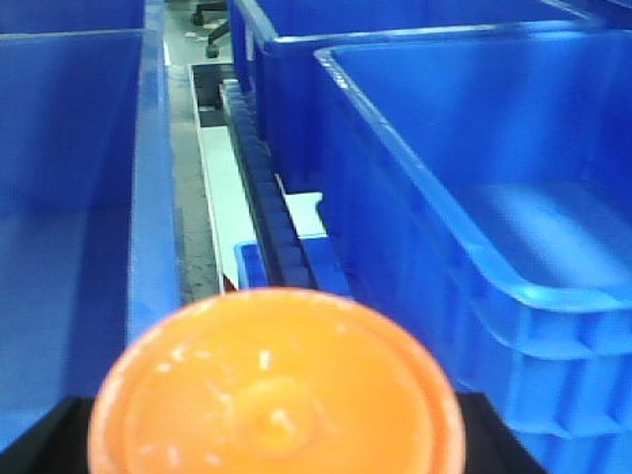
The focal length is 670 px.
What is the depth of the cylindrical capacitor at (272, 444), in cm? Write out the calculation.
True size ≈ 4.9 cm
Edges: (88, 444), (464, 444)
Size in pixels = 464 − 88 = 376 px
Depth = focal length × true size / size in pixels = 670 × 4.9 / 376 = 8.7 cm
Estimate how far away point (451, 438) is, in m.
0.087
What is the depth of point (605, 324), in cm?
28.0
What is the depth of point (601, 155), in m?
0.694
